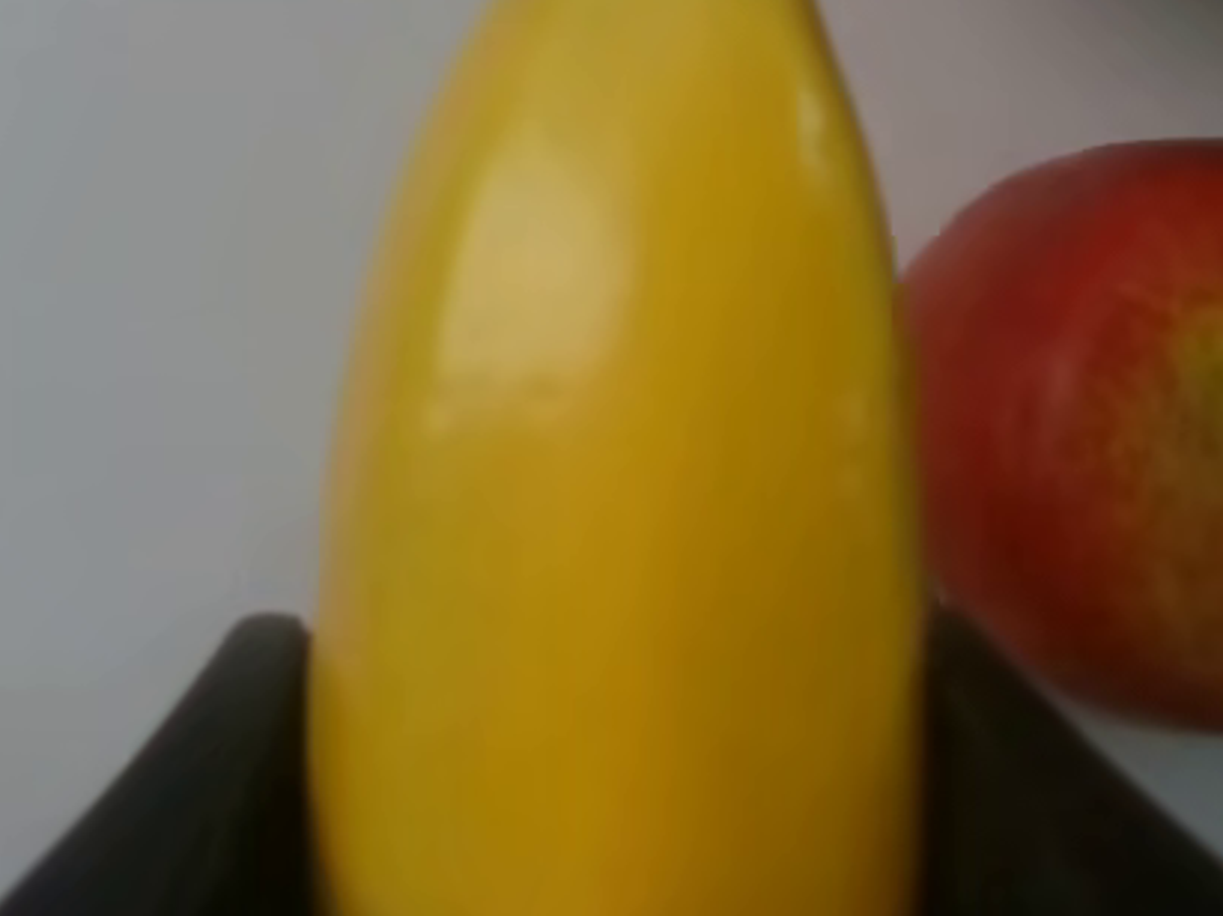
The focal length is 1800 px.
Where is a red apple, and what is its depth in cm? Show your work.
Pixel: (1185, 413)
Opposite edges: (1184, 141), (1184, 723)
Size in the image = 723 - 141 = 582 px
True size ≈ 7.2 cm
Depth = focal length × true size / size in the image = 1800 × 7.2 / 582 = 22.3 cm
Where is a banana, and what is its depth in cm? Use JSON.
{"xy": [612, 413], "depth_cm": 8.0}
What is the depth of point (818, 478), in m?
0.08
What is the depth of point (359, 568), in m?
0.09
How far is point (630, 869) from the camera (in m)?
0.08
